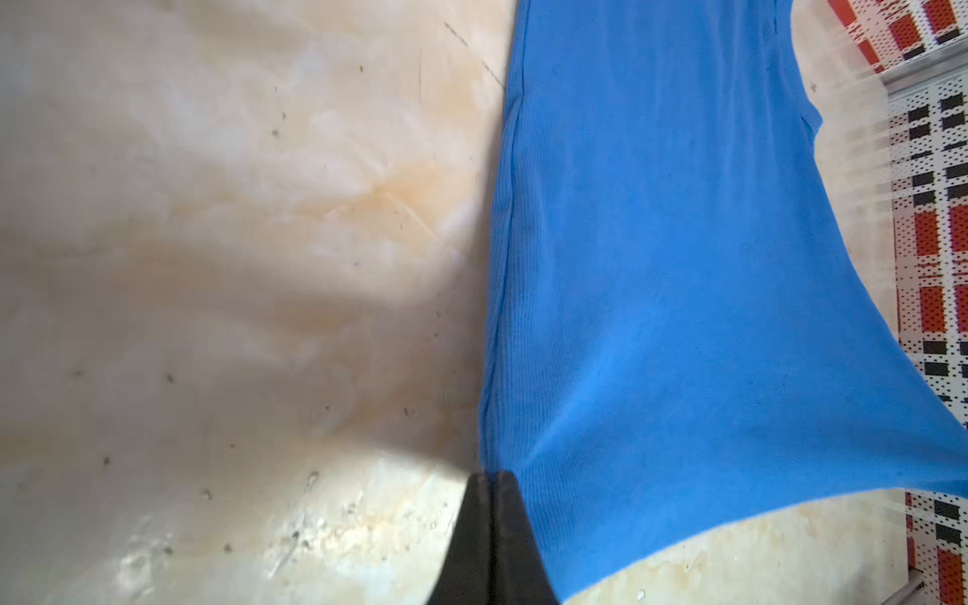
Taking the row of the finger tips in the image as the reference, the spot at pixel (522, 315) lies above it.
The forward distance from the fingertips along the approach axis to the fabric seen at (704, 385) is 9.8cm.
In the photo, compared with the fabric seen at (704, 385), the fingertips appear lower.
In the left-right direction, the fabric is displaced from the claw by 13.1cm to the right.
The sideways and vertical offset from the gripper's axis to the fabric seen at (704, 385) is 13.1cm to the right and 4.7cm down.
